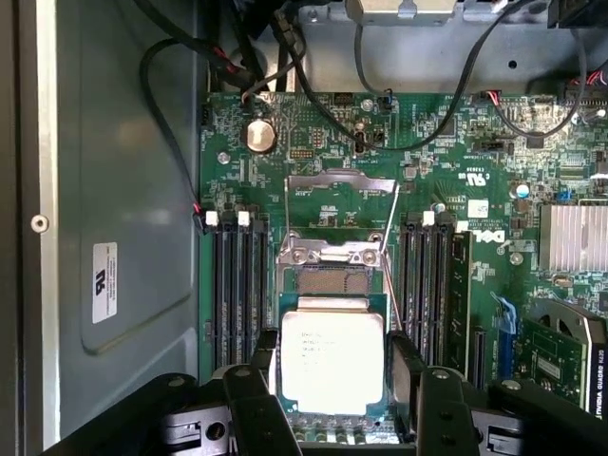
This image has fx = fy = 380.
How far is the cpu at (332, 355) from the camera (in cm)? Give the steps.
Real size ≈ 4.4 cm
Endpoints: (332, 297), (332, 414)
Apparent size = 414 - 297 = 117 px
Depth = focal length * real size / apparent size = 380 * 4.4 / 117 = 14.3 cm
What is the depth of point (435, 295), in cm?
24.4
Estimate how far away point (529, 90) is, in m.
0.26
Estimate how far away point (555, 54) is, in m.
0.25
